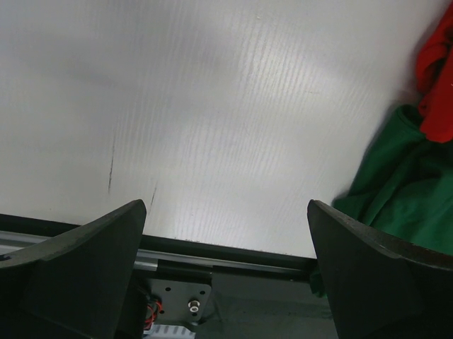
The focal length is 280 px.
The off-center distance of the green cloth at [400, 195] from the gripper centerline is 16 centimeters to the right.
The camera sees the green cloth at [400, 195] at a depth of 25 centimeters.
